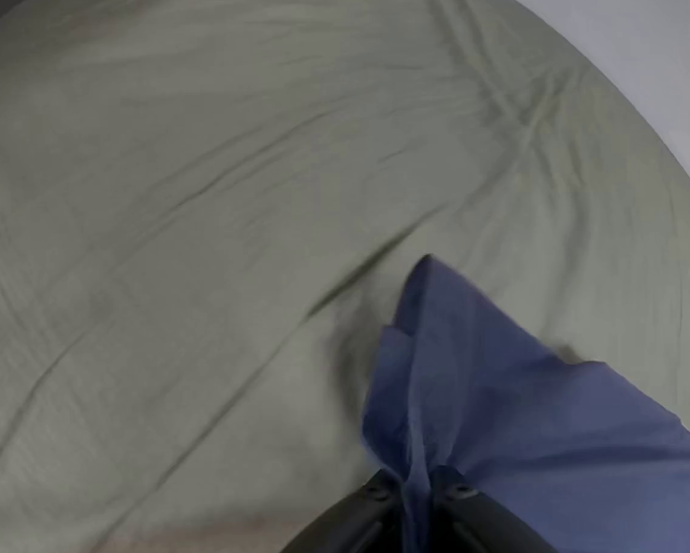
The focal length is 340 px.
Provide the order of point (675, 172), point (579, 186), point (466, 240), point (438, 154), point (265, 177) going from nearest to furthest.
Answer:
1. point (265, 177)
2. point (466, 240)
3. point (438, 154)
4. point (579, 186)
5. point (675, 172)

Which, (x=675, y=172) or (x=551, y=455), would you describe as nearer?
(x=551, y=455)

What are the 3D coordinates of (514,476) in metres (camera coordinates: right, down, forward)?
(0.074, 0.090, 0.123)

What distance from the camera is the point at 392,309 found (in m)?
0.13

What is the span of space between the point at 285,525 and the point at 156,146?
0.508ft

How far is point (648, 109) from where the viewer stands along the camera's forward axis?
0.64m

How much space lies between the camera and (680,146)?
2.110ft

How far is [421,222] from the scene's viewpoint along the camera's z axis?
16.1cm

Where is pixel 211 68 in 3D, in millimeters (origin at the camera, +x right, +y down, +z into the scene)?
(-79, -117, 167)

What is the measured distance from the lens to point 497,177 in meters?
0.20

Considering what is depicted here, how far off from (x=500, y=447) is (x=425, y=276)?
3.31 inches

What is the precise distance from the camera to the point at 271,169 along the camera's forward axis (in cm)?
14.7

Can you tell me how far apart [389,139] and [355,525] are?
0.18 metres

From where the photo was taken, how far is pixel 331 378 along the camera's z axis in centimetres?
11.5

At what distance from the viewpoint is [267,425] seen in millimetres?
102

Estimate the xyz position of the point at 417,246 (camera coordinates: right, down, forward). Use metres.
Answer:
(0.032, -0.014, 0.153)

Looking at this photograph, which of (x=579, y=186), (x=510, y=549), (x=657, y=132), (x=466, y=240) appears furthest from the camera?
(x=657, y=132)

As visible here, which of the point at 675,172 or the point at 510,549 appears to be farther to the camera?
the point at 675,172

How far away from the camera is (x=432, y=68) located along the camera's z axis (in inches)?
9.50

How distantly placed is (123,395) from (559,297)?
216 mm

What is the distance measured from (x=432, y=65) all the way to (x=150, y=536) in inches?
12.81

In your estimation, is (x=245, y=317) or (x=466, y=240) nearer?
(x=245, y=317)

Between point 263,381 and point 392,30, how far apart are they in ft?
0.96
